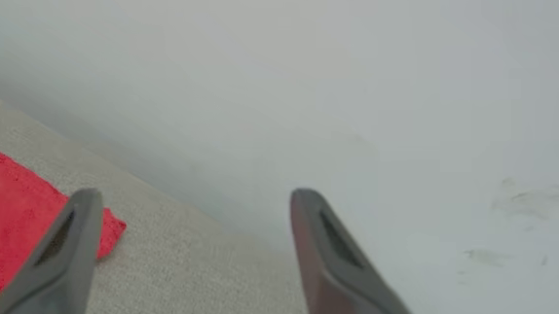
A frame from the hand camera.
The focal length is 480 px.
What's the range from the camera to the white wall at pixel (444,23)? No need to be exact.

Roughly 0.47 metres.

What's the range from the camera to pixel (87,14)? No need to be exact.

Roughly 0.53 metres.

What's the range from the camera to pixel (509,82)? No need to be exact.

Roughly 0.49 metres.

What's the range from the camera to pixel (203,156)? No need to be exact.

Roughly 0.61 metres.

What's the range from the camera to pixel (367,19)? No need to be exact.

Roughly 0.48 metres.

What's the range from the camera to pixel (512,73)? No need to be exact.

Roughly 0.49 metres.

